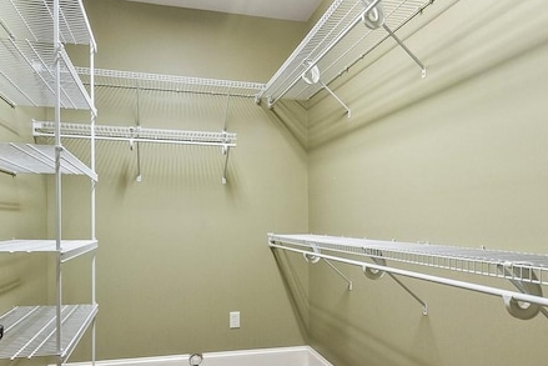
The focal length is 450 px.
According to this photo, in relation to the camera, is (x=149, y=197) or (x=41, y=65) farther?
(x=149, y=197)

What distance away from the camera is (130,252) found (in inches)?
113

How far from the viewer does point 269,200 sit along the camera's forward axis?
10.2 ft

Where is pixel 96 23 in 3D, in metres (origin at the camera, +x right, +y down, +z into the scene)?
(-1.09, -0.98, 2.95)

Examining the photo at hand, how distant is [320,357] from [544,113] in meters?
2.12

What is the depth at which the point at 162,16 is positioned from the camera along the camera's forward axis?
3032 millimetres

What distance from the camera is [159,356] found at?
2843 millimetres

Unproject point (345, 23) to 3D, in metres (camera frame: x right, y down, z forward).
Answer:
(0.37, -0.82, 2.34)

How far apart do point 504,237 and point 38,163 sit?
174 centimetres

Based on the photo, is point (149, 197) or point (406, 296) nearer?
point (406, 296)

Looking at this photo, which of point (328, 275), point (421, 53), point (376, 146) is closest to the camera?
point (421, 53)

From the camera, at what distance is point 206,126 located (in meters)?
3.05

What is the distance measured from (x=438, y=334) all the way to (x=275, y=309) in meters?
1.58

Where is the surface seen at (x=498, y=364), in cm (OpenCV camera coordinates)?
(70, 56, 131)

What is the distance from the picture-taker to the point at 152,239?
2.91m

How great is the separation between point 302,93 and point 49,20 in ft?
4.86

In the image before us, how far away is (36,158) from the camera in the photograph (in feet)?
5.39

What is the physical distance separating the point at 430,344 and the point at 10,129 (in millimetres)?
2086

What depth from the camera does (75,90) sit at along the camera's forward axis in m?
2.23

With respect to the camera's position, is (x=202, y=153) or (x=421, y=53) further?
(x=202, y=153)

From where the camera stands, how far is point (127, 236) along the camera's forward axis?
2.88m

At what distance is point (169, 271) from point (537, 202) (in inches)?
89.7

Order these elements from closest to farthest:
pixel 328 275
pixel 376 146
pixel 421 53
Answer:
pixel 421 53
pixel 376 146
pixel 328 275
